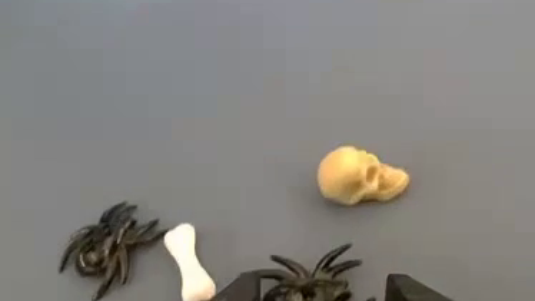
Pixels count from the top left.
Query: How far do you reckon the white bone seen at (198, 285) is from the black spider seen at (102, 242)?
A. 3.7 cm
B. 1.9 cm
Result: A
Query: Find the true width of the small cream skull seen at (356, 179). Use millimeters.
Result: 14 mm.
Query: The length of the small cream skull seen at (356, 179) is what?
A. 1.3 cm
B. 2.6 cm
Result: B
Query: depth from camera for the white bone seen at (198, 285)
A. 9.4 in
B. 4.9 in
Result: B
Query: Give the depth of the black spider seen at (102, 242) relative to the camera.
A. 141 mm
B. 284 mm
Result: A
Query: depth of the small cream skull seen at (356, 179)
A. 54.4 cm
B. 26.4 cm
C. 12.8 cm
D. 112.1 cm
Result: C
